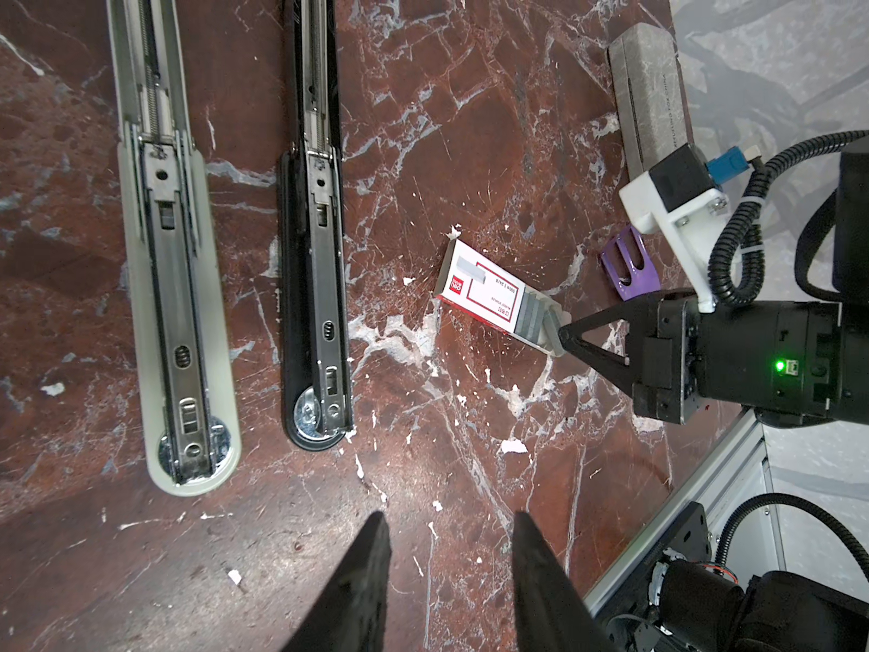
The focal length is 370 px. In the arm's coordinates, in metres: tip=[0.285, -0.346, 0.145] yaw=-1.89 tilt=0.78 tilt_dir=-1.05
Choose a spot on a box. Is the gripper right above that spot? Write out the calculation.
Box: at (477, 286)
Going straight down, the gripper lands at: (318, 443)
Offset right in the image ≈ 0.106 m
Offset up in the image ≈ 0.089 m
Image right, in the arm's axes = (cos(yaw), sin(yaw)) = (cos(-1.89), sin(-1.89)) = (-0.314, -0.949)
Image up, in the arm's axes = (-sin(yaw), cos(yaw)) = (0.949, -0.314)
Move = offset right · image right + offset up · image up = 0.106 · (-0.314, -0.949) + 0.089 · (0.949, -0.314) = (0.051, -0.129) m
Target = tip + move = (0.285, -0.346) + (0.051, -0.129) = (0.336, -0.475) m
Length of the move = √(0.051² + (-0.129)²) = 0.139 m
Lined up (within 0.02 m)? 0.139 ≥ 0.02, so no
